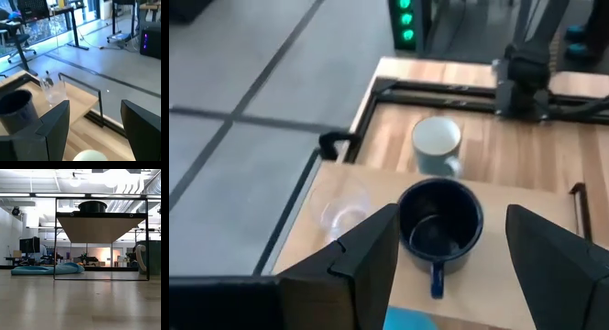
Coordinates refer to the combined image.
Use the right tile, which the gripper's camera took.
forward gap from fingertips along the gripper's pointing direction to the black mug at (x=440, y=220) = 268 mm.
the black mug at (x=440, y=220) vertical alignment error from the gripper axis, hand camera = Down: 155 mm.
